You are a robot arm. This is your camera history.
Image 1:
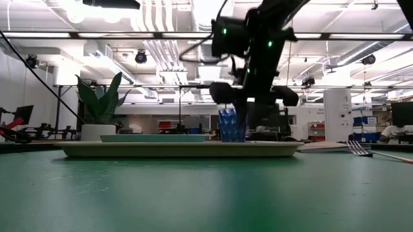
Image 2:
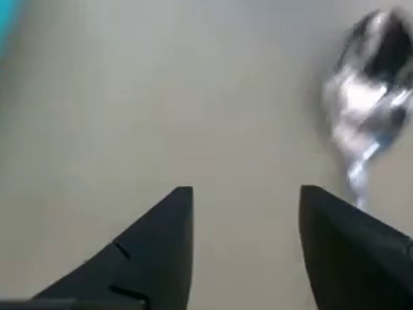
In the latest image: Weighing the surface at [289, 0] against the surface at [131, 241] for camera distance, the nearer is the surface at [131, 241].
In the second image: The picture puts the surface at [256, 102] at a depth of 16.9 centimetres.
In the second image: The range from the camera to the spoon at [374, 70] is 16.3 centimetres.
